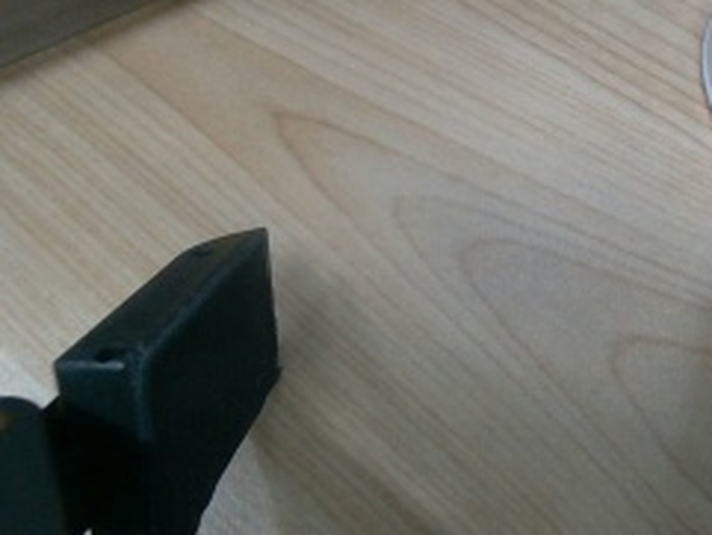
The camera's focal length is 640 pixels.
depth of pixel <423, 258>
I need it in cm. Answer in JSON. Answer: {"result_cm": 11}
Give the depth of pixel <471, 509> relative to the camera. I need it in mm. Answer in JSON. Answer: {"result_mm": 92}
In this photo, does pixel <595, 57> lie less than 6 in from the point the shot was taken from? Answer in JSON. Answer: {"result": true}
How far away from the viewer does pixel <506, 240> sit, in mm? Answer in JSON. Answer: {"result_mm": 109}
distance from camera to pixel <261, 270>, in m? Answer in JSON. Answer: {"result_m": 0.09}
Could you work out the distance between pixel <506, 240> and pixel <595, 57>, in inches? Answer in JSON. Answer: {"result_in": 2}
